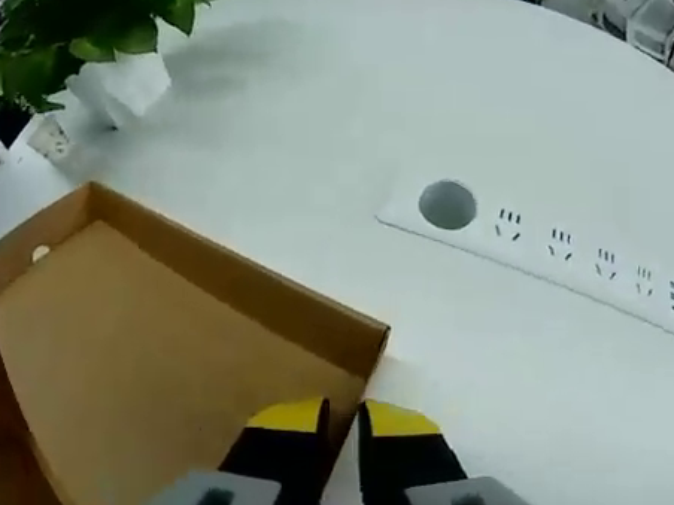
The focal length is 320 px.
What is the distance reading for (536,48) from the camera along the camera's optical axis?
11.96 inches

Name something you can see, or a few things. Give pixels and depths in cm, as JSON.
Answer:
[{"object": "white recessed power strip", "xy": [567, 261], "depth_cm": 17.6}, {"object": "raised cardboard lid", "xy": [136, 361], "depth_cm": 15.7}]

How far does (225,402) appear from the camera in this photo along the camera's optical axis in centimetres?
14.5

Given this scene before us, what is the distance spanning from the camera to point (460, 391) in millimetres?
156

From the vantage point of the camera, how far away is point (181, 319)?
17.7cm

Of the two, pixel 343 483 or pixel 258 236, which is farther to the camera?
pixel 258 236

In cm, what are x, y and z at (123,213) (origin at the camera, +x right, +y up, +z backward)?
(-17.8, 3.2, -21.7)

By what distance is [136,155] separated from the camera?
0.318 meters

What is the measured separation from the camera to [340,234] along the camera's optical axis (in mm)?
215

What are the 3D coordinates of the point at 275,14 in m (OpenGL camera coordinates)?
(-0.122, 0.460, -0.470)

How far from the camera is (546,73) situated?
27.3cm

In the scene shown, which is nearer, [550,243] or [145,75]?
[550,243]

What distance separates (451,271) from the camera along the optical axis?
189 millimetres

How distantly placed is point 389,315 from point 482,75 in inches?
11.13

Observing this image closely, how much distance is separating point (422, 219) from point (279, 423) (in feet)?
0.534

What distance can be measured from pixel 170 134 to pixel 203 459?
340 millimetres

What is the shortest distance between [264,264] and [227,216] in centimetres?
5.9

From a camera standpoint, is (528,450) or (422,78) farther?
(422,78)
